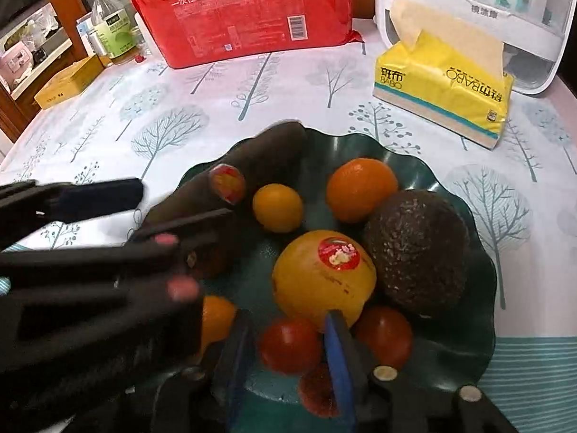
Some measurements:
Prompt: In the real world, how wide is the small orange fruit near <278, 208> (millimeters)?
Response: Approx. 33 mm

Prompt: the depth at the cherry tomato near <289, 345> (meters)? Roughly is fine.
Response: Approx. 0.11 m

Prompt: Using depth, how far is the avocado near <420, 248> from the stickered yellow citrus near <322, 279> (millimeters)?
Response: Approx. 50 mm

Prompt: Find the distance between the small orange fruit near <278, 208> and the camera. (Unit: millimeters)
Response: Approx. 179 mm

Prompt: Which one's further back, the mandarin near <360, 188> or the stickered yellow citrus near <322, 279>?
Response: The mandarin

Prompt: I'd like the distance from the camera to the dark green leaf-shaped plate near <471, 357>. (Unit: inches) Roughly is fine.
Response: Approx. 5 in

